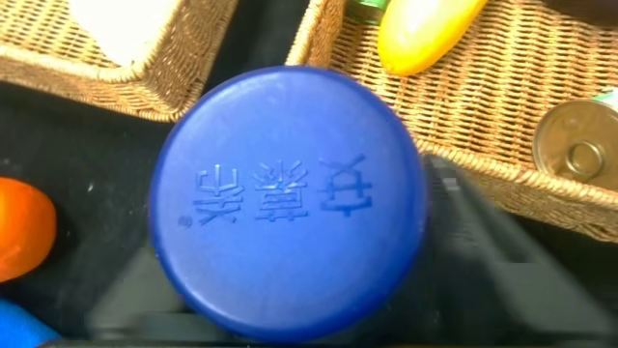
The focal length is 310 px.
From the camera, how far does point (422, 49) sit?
217 millimetres

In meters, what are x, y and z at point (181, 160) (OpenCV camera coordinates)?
(-0.029, -0.004, 0.073)

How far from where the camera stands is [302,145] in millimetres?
72

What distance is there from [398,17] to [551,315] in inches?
7.85

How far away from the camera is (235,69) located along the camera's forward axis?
0.255 meters

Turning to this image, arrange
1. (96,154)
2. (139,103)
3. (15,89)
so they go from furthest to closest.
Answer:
1. (15,89)
2. (96,154)
3. (139,103)

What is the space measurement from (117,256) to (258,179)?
0.676ft

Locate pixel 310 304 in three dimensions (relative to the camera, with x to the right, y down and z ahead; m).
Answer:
(0.001, 0.025, 0.062)

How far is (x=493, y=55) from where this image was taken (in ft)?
0.791

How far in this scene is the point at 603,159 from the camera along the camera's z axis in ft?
0.570

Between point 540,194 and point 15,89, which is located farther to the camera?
point 15,89

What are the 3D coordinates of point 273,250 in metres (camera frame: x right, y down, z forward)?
(-0.007, 0.015, 0.066)

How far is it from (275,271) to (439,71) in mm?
230

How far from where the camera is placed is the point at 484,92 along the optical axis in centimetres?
23.4

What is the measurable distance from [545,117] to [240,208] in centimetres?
21.7

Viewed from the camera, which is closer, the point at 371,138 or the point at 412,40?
the point at 371,138

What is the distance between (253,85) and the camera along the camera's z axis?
0.077 metres

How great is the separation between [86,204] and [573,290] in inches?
11.15

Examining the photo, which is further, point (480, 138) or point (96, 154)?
point (96, 154)

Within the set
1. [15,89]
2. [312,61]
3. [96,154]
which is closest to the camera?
[312,61]

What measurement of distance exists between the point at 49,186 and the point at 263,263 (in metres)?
0.262

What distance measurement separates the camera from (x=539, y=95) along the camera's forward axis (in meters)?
0.230

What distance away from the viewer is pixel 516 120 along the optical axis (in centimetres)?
22.7
